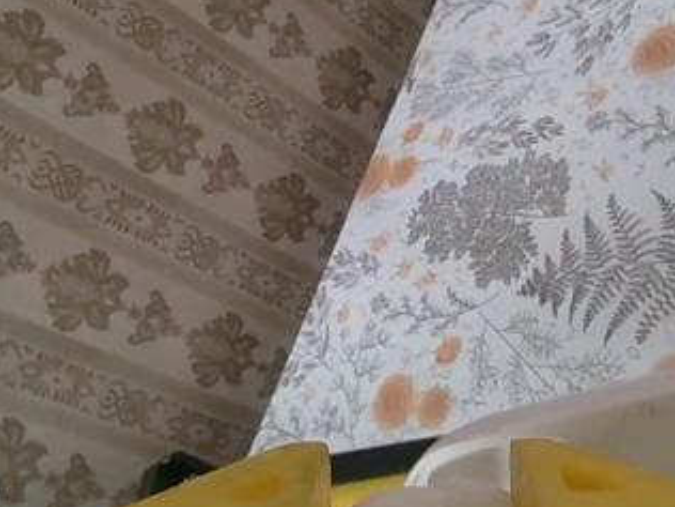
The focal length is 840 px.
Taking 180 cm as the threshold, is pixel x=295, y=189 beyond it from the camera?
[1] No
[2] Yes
1
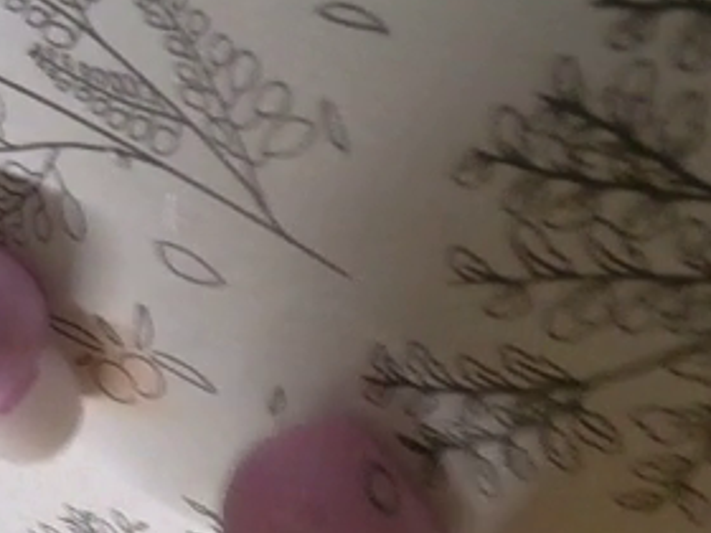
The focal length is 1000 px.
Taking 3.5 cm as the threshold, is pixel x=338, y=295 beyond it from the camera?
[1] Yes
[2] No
1
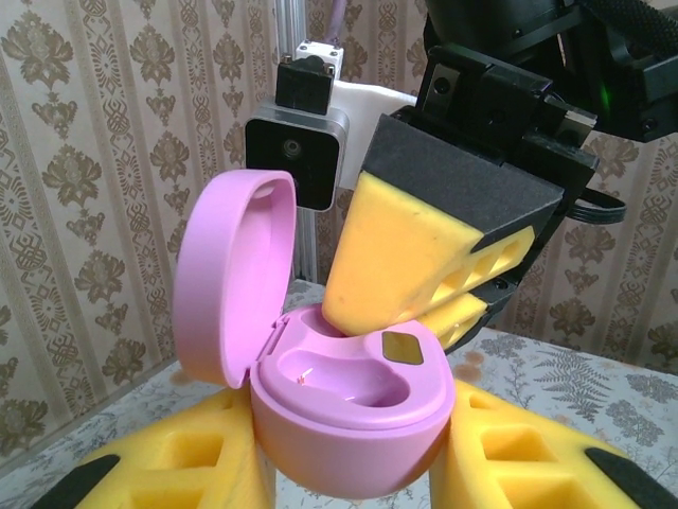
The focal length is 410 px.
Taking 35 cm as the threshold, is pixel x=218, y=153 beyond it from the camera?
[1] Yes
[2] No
1
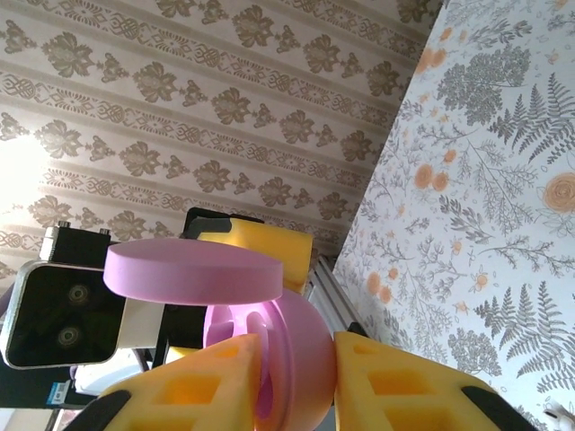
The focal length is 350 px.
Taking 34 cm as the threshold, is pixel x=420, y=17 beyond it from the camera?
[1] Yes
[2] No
1
